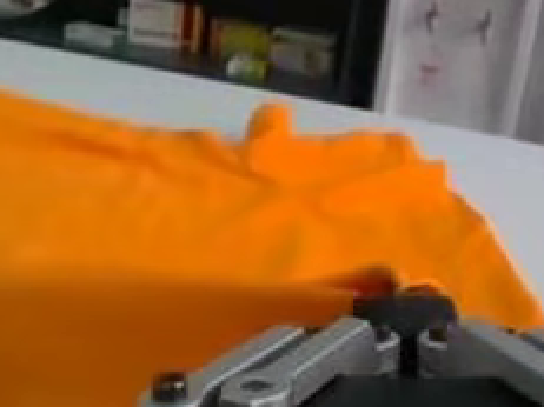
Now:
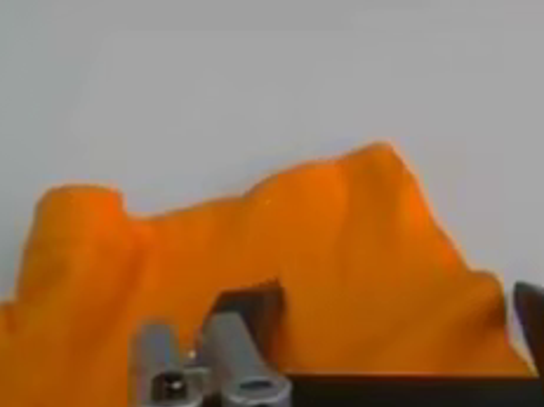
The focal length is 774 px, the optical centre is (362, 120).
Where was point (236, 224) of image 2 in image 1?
[320, 198]
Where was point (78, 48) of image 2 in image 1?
[207, 125]
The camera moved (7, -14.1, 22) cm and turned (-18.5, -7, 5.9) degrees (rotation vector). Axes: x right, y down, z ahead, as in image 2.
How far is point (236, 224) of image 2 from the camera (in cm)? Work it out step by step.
In image 1: (320, 198)
Lens distortion: small
With the camera's turn undone = (320, 198) rotated by (18.5, 7, -5.9) degrees = (411, -56)
Disparity in y = -56 − 224 = -280 px
Pixels from centre = -56 − 120 = -176 px
Depth = (focal length × move down − pixels from centre × move ahead) / disparity = (774 × (-14.1) − (-176) × 22) / (-280) = (-10913.4 − (-3872)) / (-280) = -7041.4 / (-280) = 25.1 cm
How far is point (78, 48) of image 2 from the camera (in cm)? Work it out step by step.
In image 1: (207, 125)
Lens distortion: small
With the camera's turn undone = (207, 125) rotated by (18.5, 7, -5.9) degrees = (287, -119)
Disparity in x = 287 − 78 = 209 px
Pixels from centre = 287 − 362 = -75 px
Depth = (focal length × move right − pixels from centre × move ahead) / disparity = (774 × 7 − (-75) × 22) / 209 = (5418 − (-1650)) / 209 = 7068 / 209 = 33.8 cm
